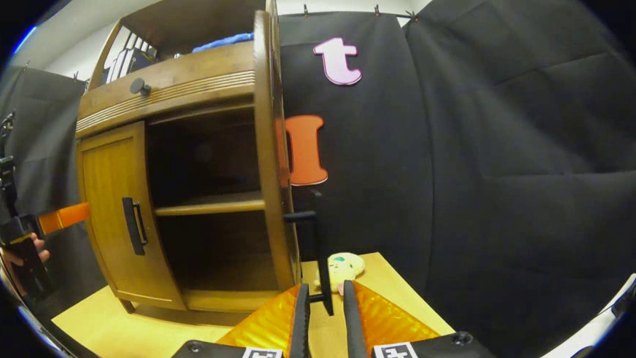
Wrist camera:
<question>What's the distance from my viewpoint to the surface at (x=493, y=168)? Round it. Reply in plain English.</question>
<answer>Its depth is about 29 inches.</answer>
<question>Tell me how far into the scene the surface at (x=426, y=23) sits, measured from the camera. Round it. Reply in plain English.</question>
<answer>Its depth is about 36 inches.</answer>
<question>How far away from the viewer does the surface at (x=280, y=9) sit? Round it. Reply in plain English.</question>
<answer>Its depth is about 40 inches.</answer>
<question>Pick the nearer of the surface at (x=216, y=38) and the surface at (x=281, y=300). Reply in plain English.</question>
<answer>The nearer one is the surface at (x=281, y=300).</answer>
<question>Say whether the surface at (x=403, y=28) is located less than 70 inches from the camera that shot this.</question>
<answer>yes</answer>
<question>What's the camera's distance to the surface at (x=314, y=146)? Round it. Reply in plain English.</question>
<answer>About 39 inches from the camera.</answer>
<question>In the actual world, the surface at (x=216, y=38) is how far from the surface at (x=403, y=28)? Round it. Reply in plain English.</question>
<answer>Somewhere around 41 inches.</answer>
